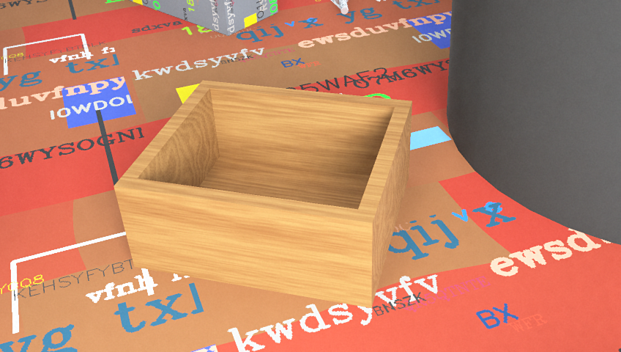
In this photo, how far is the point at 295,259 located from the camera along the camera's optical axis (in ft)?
0.802

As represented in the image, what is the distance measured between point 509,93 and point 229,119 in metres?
0.119

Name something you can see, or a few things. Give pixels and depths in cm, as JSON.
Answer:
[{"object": "tray", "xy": [276, 163], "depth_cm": 31.8}]

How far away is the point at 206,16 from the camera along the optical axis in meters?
0.445

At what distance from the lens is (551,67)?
0.820ft

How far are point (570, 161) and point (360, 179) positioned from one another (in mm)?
87

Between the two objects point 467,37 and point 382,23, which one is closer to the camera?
point 467,37

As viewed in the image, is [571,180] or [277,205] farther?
[571,180]

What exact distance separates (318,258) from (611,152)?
0.363 feet

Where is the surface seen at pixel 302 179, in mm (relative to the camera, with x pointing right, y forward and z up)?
(-3, 307, -1)

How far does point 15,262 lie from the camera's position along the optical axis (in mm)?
275

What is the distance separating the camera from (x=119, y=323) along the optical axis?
0.247 m

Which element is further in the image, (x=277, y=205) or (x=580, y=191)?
(x=580, y=191)

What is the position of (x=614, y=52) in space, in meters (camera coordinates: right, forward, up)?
(0.100, 0.231, 0.040)

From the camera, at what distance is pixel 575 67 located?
0.797 ft

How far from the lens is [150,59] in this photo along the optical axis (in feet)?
1.370

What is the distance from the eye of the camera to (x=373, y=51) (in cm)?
41.4

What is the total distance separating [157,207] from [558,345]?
0.471 feet
